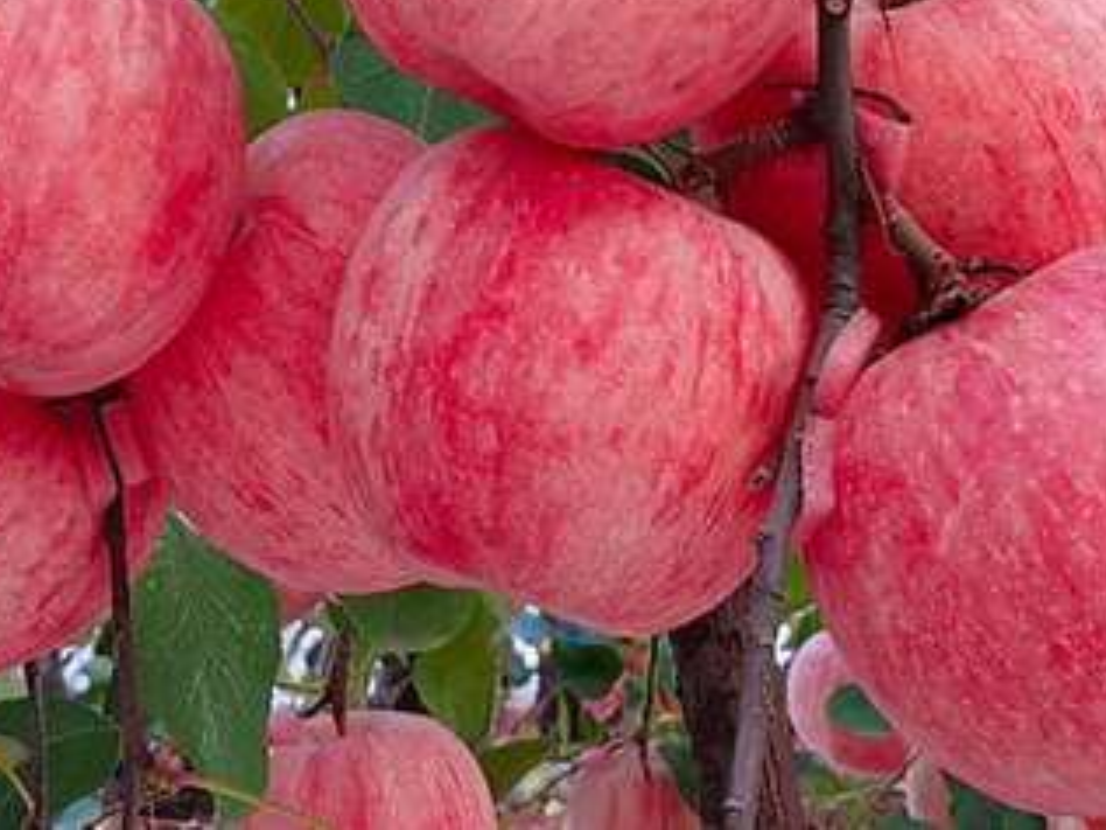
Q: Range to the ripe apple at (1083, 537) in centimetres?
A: In this image, the depth of the ripe apple at (1083, 537) is roughly 55 centimetres.
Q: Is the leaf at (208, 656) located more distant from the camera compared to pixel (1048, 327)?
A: yes
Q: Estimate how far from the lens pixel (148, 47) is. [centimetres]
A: The distance from the camera to pixel (148, 47) is 62 centimetres.
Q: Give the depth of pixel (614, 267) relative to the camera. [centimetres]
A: Seen from the camera, pixel (614, 267) lies at a depth of 57 centimetres.
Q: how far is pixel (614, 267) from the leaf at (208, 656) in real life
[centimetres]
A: The distance from the leaf at (208, 656) to pixel (614, 267) is 28 centimetres.
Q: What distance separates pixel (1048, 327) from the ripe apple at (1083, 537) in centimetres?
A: The actual distance between pixel (1048, 327) and the ripe apple at (1083, 537) is close to 3 centimetres.
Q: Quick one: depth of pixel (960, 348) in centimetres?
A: The range from the camera to pixel (960, 348) is 56 centimetres.
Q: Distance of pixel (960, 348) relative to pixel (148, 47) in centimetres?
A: The 3D distance between pixel (148, 47) and pixel (960, 348) comes to 14 centimetres.
